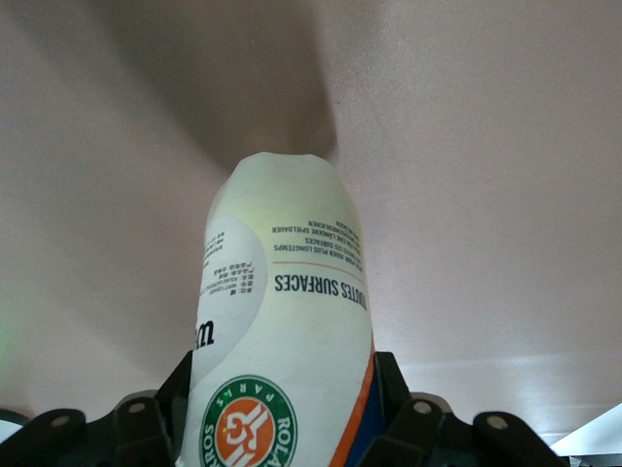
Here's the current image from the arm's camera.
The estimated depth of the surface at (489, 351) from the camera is 17.5 inches.
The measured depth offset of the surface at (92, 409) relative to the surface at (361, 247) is 16.6 inches.
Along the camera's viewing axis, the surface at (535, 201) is 9.8 inches out.
